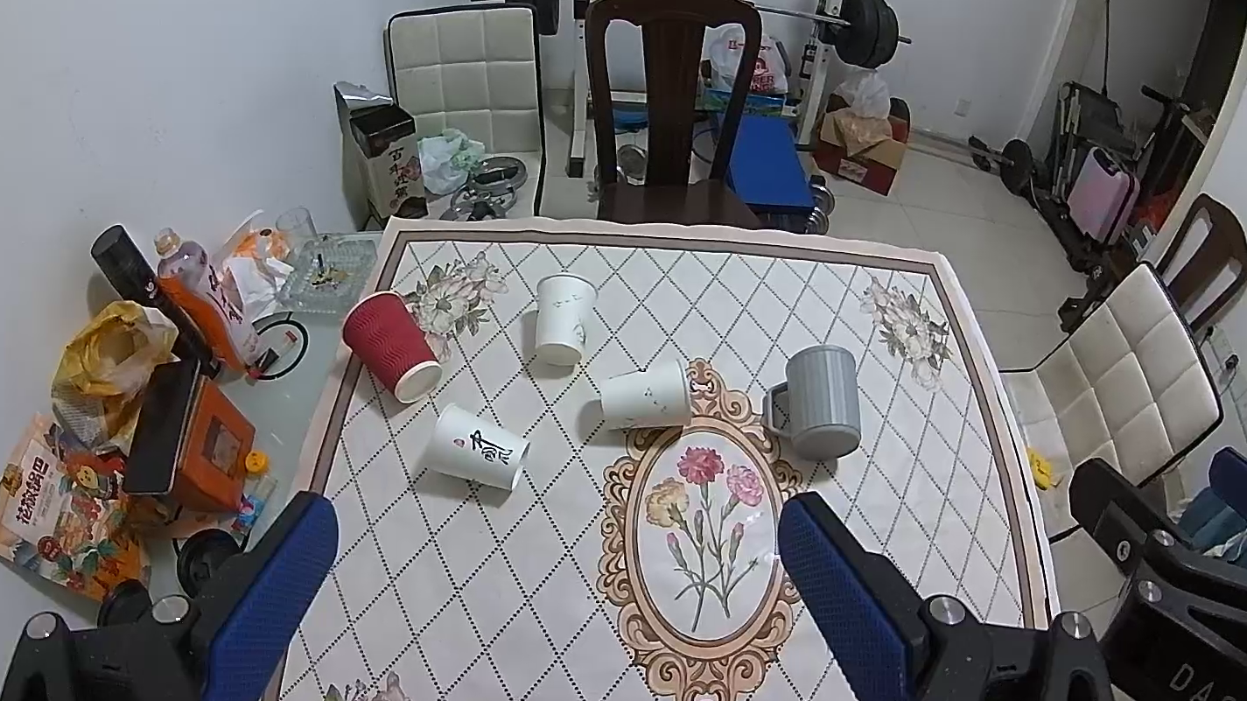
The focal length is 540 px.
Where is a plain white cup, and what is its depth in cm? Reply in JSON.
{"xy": [645, 395], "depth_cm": 52.8}
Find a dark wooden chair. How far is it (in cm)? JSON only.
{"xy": [669, 113], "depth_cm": 120.4}
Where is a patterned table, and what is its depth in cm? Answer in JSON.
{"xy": [516, 620], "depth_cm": 45.0}
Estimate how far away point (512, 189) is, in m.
1.31
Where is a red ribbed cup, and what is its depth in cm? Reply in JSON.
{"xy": [389, 345], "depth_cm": 56.9}
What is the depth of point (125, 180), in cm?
50.3
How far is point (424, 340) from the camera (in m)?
0.60
